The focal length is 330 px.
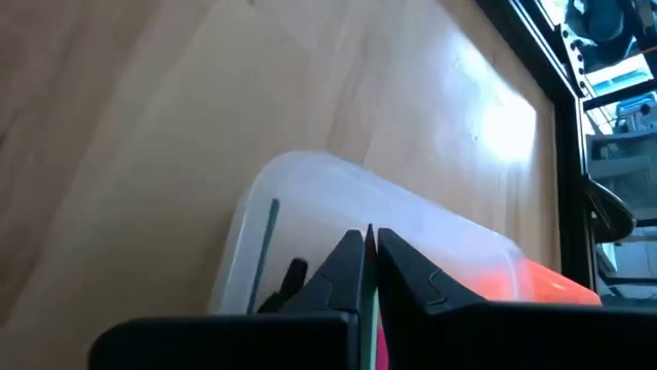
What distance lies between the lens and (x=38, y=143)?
0.272ft

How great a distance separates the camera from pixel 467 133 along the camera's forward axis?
8.65 inches

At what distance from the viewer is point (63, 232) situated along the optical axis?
82mm

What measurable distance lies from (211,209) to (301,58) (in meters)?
0.076

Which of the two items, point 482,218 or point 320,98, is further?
point 482,218

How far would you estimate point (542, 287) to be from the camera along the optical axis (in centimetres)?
19.4

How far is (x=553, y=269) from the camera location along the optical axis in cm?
26.3

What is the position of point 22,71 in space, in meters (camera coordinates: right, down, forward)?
(-0.079, -0.029, 0.084)

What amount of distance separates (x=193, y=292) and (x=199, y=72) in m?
0.072

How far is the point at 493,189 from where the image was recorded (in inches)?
8.89

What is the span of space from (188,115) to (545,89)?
1.156 ft

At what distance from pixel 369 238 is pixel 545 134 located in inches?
11.55

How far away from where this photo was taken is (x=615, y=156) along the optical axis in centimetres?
166.5

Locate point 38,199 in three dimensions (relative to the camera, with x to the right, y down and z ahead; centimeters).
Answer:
(-7.2, 0.3, 8.1)

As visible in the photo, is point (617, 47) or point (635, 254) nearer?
point (617, 47)

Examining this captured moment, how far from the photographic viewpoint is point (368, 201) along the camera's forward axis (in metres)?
0.150

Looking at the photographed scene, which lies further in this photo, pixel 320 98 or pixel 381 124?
pixel 381 124

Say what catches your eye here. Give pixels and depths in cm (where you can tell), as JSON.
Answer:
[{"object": "teal pencil", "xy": [266, 244], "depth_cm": 11.6}, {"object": "clear box", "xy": [339, 200]}]
